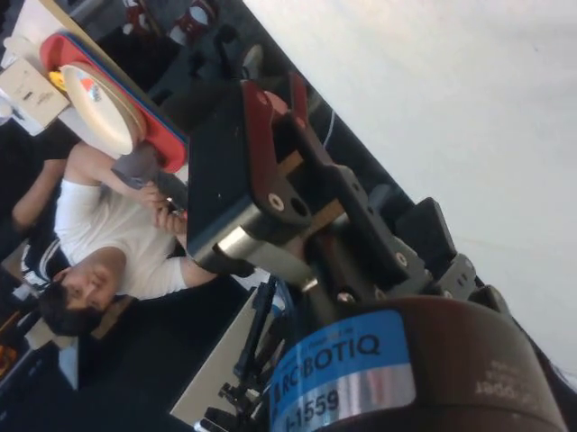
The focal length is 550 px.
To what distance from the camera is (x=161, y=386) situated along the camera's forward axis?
9.794 ft

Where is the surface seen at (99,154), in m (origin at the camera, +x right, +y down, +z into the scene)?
(-0.573, -0.214, 1.659)

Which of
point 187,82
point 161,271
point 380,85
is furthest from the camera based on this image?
point 187,82

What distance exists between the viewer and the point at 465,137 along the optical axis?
60.0 centimetres

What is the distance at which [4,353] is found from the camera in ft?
9.05

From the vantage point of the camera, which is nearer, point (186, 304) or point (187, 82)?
point (187, 82)

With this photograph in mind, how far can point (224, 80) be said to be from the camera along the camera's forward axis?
220.5 centimetres

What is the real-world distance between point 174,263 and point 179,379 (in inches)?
49.71

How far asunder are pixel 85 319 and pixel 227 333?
0.62 m

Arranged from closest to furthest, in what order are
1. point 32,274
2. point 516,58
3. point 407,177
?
point 516,58 < point 407,177 < point 32,274

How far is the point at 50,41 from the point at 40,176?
0.96 m

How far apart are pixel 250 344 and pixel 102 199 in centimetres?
88.5

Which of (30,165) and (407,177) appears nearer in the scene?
(407,177)

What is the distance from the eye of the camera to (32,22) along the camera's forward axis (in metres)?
1.20

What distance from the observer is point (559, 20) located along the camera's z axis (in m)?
0.43

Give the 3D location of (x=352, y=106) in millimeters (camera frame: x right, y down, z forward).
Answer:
(76, -146, 673)

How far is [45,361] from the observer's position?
12.115 feet

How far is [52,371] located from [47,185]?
6.694ft

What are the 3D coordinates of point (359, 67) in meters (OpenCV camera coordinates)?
(0.076, -0.175, 0.608)

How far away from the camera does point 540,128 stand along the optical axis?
530 mm

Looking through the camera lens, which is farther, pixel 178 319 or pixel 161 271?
pixel 178 319

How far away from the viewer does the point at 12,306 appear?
303.9 centimetres

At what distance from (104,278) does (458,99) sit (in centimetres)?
147.6
